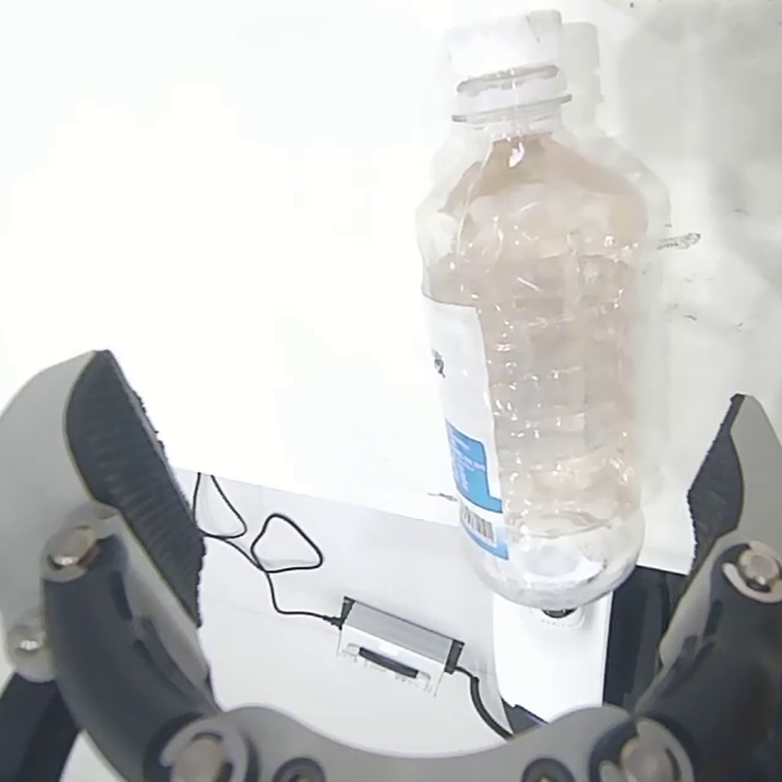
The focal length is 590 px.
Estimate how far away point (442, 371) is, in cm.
17.7
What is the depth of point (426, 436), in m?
0.26
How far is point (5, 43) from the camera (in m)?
0.23
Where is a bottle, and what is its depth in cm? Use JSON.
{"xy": [536, 214], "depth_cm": 15.3}
